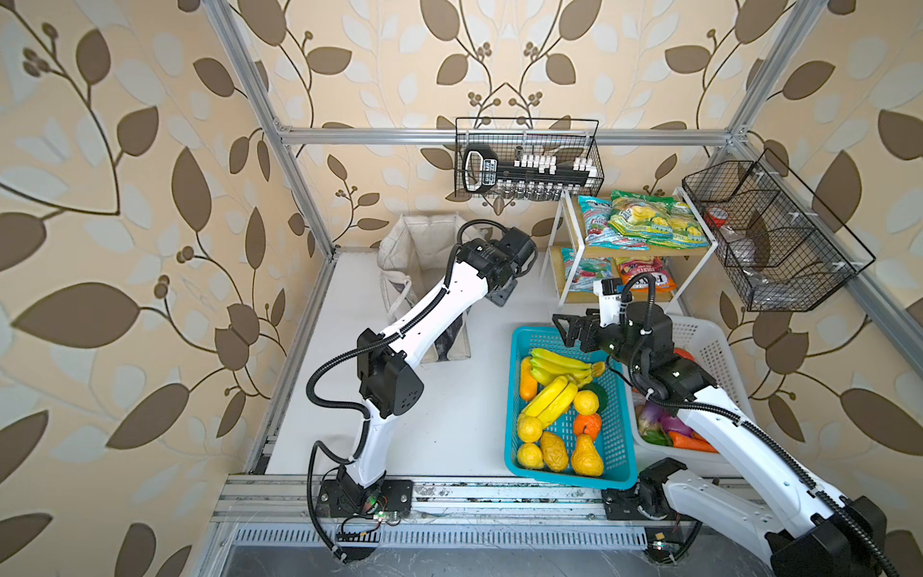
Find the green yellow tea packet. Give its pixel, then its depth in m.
(634, 215), 0.756 m
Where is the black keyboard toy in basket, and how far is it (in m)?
(530, 174), 0.845 m
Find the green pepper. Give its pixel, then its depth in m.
(657, 436), 0.775 m
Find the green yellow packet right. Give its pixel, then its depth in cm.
(687, 231), 76.2 cm
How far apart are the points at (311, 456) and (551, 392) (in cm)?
54.6
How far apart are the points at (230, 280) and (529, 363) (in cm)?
72.3
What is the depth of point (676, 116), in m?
0.907
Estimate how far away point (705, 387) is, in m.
0.528
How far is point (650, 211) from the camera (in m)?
0.750
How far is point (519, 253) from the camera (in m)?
0.650
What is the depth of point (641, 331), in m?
0.552
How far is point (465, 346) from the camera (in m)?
0.988
